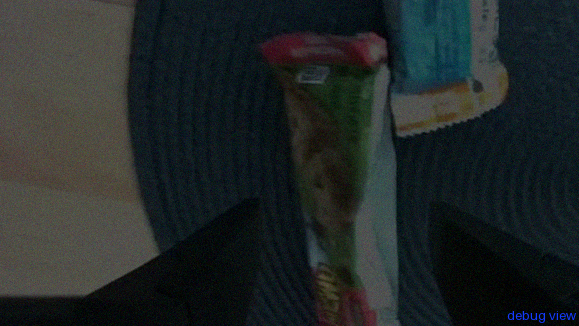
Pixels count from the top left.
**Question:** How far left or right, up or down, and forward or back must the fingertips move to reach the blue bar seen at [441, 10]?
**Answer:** right 3 cm, up 5 cm and forward 3 cm

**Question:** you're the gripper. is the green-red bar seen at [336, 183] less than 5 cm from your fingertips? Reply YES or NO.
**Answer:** YES

